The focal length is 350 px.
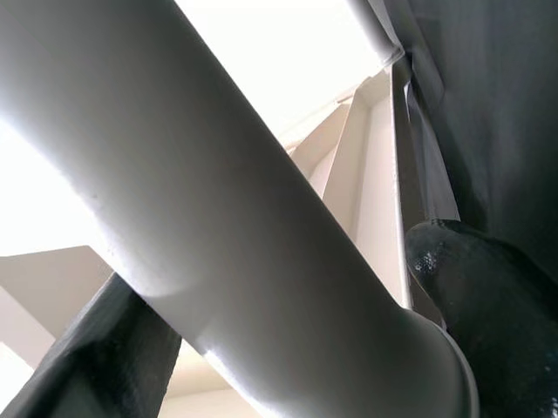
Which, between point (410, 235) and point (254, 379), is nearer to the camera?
point (254, 379)

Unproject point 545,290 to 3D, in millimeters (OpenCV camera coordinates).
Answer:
(45, 15, 60)

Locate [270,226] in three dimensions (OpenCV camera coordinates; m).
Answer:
(-0.001, 0.004, 0.058)

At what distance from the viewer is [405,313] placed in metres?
0.071

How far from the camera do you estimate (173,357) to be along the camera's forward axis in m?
0.071

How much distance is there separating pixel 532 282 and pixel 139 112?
0.073 m

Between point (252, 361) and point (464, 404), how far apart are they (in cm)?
4.1

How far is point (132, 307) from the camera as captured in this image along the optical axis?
0.201 feet

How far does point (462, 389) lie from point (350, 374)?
0.080ft

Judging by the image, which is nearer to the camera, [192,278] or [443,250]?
[192,278]

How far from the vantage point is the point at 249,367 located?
0.200 ft

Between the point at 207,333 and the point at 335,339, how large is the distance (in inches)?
0.87

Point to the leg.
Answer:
[218,218]

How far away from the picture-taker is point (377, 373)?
61 millimetres

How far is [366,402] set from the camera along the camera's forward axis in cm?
6.1

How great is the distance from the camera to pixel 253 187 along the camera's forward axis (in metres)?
0.058

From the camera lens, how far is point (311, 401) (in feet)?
0.199
